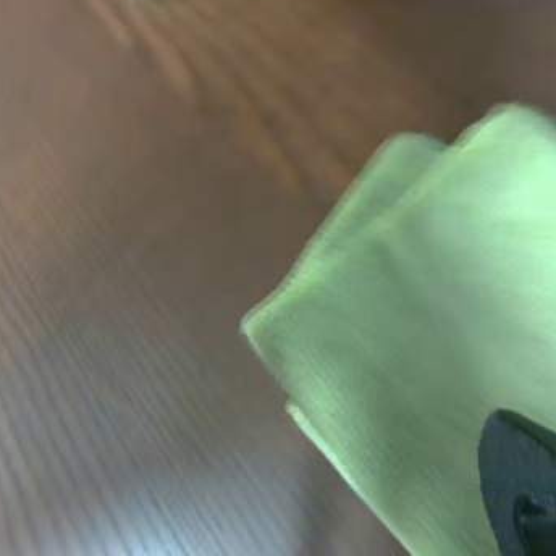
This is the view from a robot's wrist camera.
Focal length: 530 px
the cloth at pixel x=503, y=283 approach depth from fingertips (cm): 8.6
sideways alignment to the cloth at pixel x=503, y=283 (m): 0.096 right
